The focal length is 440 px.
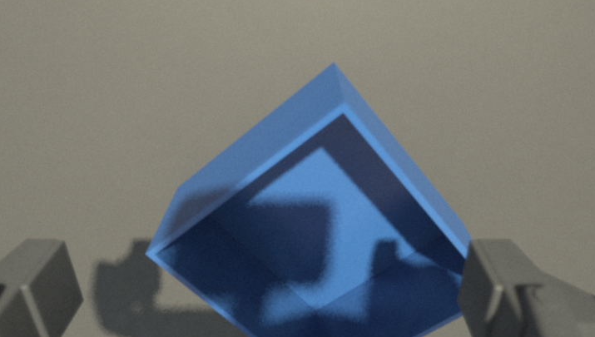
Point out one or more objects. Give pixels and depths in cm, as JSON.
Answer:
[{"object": "tray", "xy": [318, 233], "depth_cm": 18.9}]

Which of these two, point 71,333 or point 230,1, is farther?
point 71,333

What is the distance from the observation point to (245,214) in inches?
7.27

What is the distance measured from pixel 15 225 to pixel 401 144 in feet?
0.554

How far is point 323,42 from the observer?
6.06 inches

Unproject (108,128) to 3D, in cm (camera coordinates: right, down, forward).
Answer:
(-7.3, -1.5, 17.0)

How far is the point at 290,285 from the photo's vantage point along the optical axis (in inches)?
8.00

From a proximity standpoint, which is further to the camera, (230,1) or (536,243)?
(536,243)

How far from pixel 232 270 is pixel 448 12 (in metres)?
0.125

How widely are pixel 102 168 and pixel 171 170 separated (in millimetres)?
28

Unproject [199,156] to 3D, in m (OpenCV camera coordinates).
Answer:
(-0.039, -0.005, 0.175)

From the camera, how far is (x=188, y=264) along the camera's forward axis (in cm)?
15.5

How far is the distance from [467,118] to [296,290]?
10.7 centimetres

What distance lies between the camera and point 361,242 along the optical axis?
191 mm

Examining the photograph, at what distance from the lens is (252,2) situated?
0.148 meters

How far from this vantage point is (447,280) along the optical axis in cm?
17.0

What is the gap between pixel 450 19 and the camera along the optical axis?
150 millimetres
